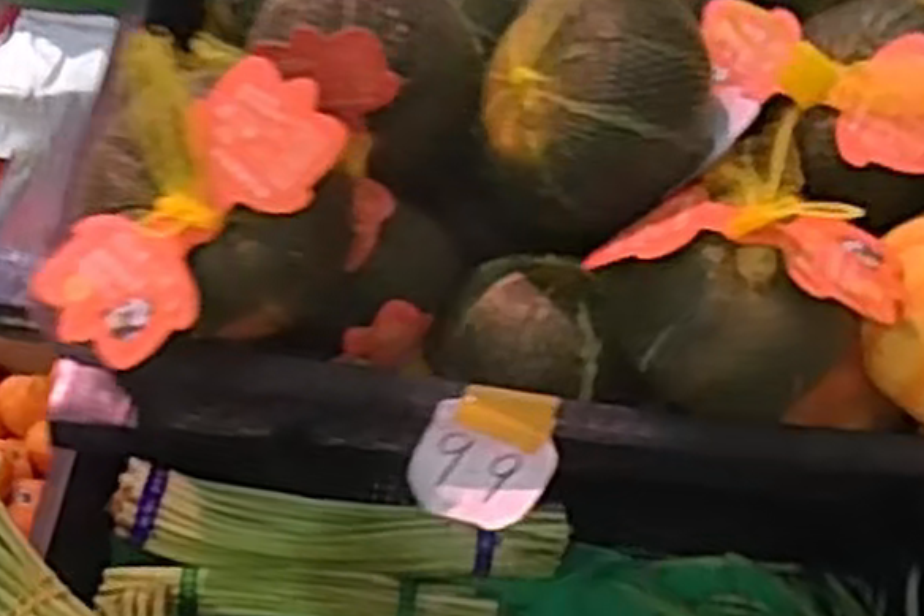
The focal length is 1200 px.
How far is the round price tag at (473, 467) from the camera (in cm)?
51.9
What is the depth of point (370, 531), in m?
0.773
